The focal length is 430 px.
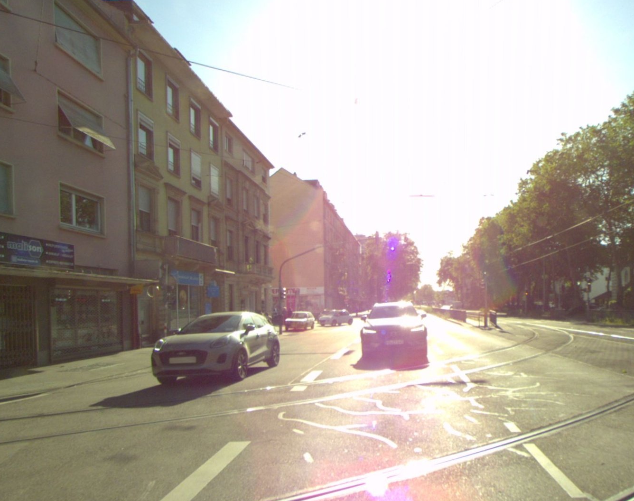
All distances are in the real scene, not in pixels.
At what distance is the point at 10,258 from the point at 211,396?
7.77m

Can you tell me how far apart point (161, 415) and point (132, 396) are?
2404 millimetres

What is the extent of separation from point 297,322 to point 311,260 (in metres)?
33.5

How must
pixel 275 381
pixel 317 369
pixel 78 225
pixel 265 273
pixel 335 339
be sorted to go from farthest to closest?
1. pixel 265 273
2. pixel 335 339
3. pixel 78 225
4. pixel 317 369
5. pixel 275 381

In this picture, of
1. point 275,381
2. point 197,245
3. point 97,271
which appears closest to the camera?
point 275,381

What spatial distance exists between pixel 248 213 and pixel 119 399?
85.0 ft

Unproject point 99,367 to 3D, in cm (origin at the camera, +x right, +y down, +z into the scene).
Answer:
(-678, 384, 1477)

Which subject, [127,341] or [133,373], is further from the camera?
[127,341]

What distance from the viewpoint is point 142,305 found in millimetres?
20408

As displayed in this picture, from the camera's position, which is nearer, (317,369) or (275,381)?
(275,381)

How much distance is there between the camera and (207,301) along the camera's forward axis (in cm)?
2655

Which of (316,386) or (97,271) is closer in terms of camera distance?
(316,386)

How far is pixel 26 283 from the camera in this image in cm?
1488

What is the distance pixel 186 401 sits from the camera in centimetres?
809

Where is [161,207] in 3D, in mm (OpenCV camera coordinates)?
(-7158, -1881, 22766)

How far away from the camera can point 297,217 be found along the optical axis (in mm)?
67183

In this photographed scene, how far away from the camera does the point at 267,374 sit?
11.1 meters

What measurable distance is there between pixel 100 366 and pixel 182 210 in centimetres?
1103

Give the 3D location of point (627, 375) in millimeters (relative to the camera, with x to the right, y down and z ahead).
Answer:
(6320, 2490, 7645)

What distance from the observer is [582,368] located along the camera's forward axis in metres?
8.85

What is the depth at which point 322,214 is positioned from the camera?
217 feet

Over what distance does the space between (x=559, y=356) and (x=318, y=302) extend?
178 feet

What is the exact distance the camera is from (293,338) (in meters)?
26.0
